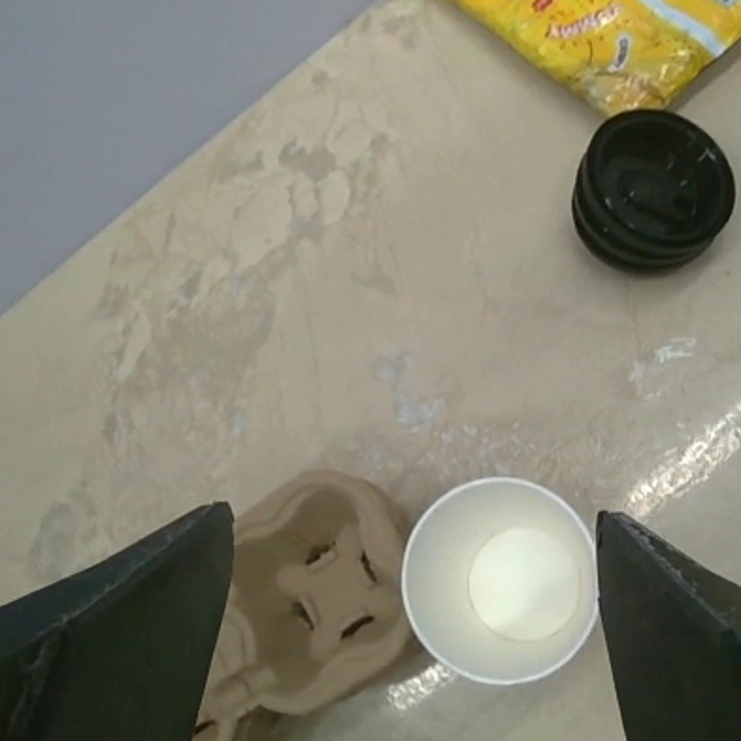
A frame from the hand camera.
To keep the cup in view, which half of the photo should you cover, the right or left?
Left
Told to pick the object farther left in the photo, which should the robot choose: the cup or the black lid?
The cup
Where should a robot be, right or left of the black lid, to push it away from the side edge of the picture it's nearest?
Right
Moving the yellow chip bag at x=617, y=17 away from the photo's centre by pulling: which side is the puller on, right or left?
Right
